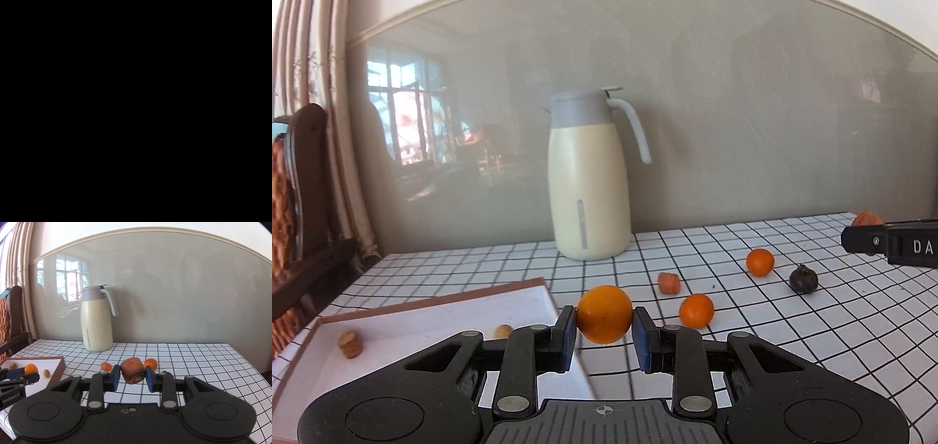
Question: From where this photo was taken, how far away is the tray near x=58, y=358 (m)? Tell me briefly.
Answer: About 0.41 m.

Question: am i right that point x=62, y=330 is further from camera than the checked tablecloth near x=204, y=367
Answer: Yes

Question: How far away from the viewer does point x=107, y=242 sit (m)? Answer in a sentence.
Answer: Point x=107, y=242 sits about 0.50 m away.

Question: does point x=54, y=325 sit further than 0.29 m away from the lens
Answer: Yes

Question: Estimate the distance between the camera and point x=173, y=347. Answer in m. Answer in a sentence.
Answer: The camera is 0.55 m from point x=173, y=347.

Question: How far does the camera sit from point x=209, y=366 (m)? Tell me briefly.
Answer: About 0.39 m from the camera.

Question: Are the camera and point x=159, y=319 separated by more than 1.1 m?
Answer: No

